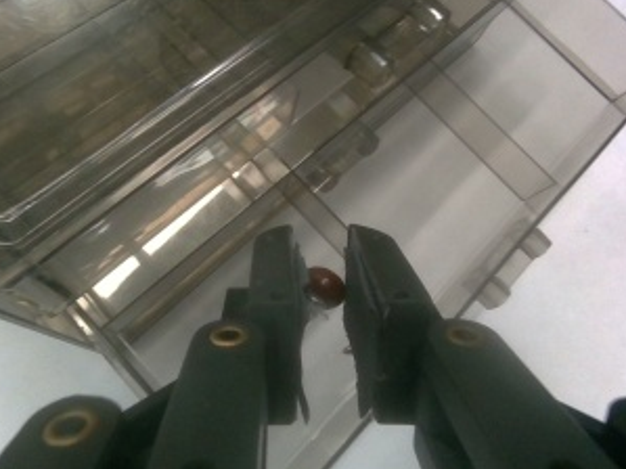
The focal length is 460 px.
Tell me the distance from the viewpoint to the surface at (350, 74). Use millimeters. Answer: 131 mm
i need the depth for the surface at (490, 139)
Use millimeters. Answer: 231 mm
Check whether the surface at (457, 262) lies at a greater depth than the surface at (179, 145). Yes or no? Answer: yes
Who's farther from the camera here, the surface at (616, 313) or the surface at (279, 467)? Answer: the surface at (616, 313)
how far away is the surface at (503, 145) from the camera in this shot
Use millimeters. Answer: 232 mm
